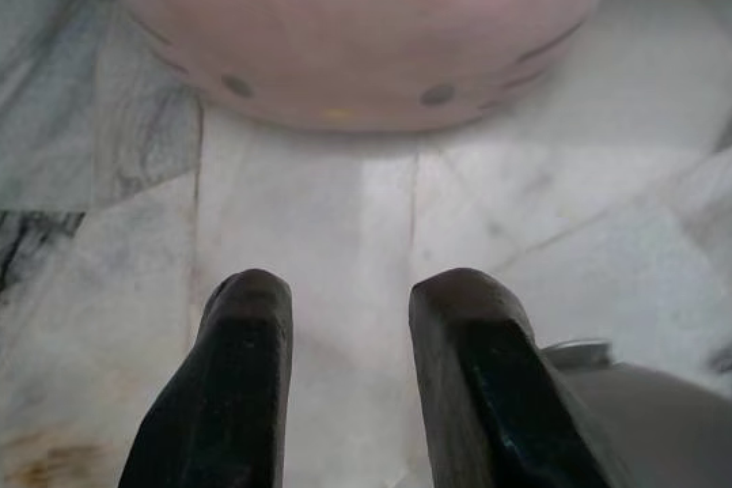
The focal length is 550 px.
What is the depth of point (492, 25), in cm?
41.5
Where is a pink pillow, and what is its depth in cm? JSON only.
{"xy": [355, 33], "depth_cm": 42.0}
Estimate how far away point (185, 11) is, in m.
0.43
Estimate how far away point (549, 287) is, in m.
0.62
